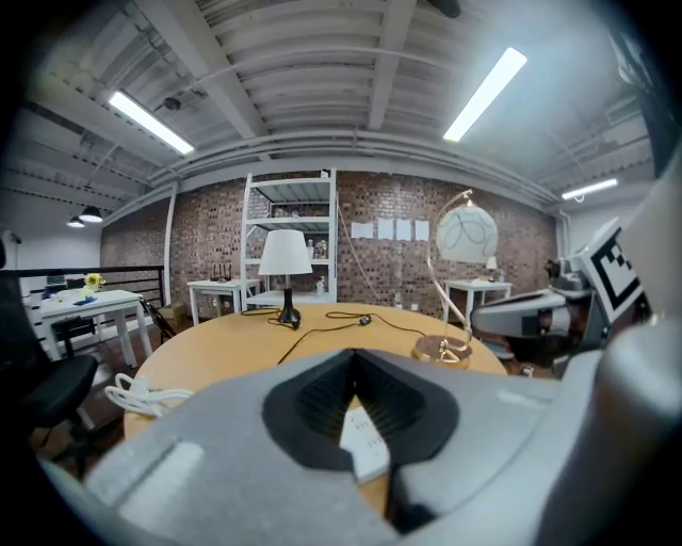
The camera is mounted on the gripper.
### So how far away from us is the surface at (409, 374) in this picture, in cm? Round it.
6

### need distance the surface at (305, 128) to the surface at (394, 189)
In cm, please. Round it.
145

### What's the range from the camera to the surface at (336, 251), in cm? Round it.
196

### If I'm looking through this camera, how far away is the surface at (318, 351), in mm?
381

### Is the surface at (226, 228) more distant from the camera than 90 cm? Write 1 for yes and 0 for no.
1

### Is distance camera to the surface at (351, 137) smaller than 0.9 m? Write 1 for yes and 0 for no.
0

